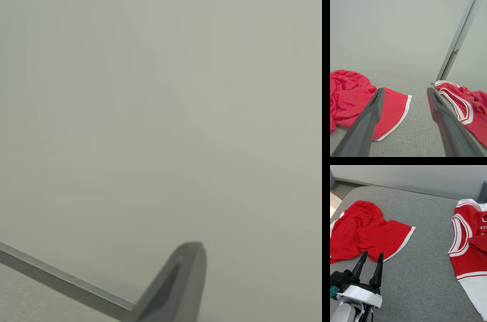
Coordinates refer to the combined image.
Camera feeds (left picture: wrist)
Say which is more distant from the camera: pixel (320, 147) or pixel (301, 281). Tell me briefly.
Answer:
Of pixel (320, 147) and pixel (301, 281), the camera is farther from pixel (301, 281).
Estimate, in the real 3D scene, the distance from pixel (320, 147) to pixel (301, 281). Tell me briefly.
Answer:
The 3D distance between pixel (320, 147) and pixel (301, 281) comes to 0.189 metres.
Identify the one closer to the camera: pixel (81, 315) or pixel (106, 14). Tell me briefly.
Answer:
Looking at pixel (81, 315) and pixel (106, 14), what sits nearer the lens is pixel (81, 315).
